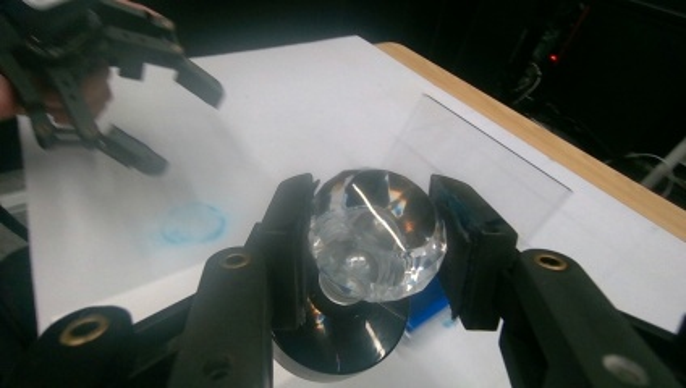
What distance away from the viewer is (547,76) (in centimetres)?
174.7

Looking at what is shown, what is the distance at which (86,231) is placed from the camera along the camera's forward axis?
265 mm

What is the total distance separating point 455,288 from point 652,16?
1122mm

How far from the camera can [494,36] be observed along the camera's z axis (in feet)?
4.389

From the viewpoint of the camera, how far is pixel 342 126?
411mm

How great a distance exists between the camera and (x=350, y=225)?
91 millimetres

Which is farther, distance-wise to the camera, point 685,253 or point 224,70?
point 224,70

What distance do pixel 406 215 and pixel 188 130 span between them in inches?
13.34

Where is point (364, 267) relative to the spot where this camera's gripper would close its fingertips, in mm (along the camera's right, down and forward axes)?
(-3, 10, -25)

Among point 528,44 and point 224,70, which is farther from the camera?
point 528,44

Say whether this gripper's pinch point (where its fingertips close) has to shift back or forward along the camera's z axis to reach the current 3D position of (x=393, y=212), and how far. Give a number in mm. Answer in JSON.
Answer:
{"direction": "back", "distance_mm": 20}

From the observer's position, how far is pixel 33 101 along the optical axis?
0.680ft

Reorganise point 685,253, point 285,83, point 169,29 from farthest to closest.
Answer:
point 285,83
point 685,253
point 169,29

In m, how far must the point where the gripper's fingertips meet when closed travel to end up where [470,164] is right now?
0.191

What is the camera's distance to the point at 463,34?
1367 mm

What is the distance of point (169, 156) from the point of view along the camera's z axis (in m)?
0.338

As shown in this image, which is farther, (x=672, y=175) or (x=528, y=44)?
(x=528, y=44)

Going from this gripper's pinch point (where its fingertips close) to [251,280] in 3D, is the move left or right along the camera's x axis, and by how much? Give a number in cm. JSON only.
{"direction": "left", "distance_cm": 2.6}

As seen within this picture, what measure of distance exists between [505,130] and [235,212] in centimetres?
35.3

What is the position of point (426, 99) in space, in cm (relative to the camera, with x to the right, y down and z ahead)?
(7.2, -8.1, 29.7)

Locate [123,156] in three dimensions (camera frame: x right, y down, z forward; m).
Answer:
(-0.145, -0.026, 0.233)

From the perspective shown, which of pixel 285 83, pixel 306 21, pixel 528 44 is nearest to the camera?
pixel 285 83

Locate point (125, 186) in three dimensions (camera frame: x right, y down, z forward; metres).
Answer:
(-0.187, -0.007, 0.302)

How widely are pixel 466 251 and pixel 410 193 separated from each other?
0.89 inches

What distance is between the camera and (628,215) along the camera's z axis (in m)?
0.358

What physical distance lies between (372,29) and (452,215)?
4.992 feet
